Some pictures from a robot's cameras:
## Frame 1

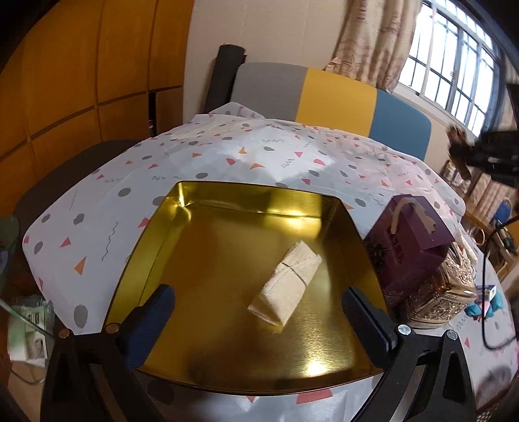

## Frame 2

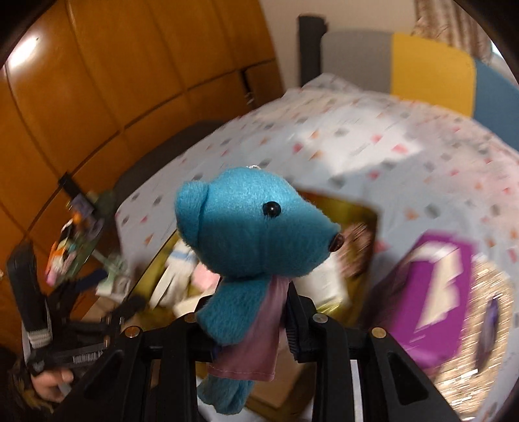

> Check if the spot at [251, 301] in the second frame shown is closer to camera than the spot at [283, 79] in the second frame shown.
yep
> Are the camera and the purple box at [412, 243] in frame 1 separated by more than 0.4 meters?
nope
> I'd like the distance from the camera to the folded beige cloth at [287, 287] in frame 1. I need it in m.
0.204 meters
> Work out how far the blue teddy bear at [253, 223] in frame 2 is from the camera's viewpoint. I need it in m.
0.076 meters
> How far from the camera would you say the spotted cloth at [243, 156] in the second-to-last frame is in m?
0.498 meters
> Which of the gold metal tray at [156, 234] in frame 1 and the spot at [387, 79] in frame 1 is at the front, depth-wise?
the gold metal tray at [156, 234] in frame 1
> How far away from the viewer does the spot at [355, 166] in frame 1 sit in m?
0.647 meters
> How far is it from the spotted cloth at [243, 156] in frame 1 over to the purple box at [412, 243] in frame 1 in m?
0.438 meters
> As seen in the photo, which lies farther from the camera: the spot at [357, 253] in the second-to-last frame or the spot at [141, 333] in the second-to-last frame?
the spot at [357, 253] in the second-to-last frame
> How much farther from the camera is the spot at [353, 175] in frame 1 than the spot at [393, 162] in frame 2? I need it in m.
0.238 meters
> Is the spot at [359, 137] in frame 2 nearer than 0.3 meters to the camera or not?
nope
